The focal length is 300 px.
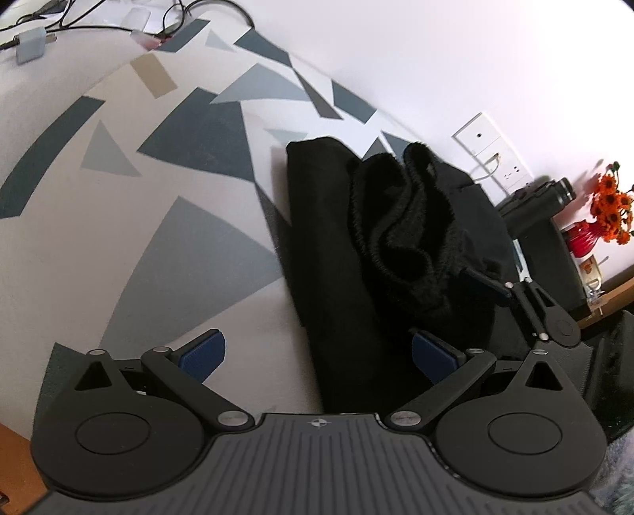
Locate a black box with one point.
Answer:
[534,221]

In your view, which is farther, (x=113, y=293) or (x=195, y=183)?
(x=195, y=183)

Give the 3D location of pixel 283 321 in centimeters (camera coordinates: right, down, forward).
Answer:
(-2.7, 4.0, 21.0)

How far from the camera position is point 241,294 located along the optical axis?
201 millimetres

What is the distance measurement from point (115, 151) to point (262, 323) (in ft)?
0.595

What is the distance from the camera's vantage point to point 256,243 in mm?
225

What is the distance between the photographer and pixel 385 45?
41.1 cm

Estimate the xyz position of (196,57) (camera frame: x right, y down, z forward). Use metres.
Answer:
(-0.161, -0.271, 0.290)

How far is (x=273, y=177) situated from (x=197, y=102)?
0.123m

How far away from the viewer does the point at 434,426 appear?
0.199ft

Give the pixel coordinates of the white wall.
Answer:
(455,59)

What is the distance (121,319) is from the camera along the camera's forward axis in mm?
145

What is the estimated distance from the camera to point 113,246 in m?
0.159

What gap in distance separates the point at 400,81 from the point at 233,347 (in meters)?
0.539

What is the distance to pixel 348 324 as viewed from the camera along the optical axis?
0.210 metres

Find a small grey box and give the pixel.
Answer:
(29, 47)

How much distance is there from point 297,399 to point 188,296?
3.93 inches

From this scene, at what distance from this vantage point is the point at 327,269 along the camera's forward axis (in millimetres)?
221

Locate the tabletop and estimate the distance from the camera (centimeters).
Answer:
(118, 246), 16.1 centimeters

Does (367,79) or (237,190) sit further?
(367,79)

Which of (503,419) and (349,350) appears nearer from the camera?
(503,419)
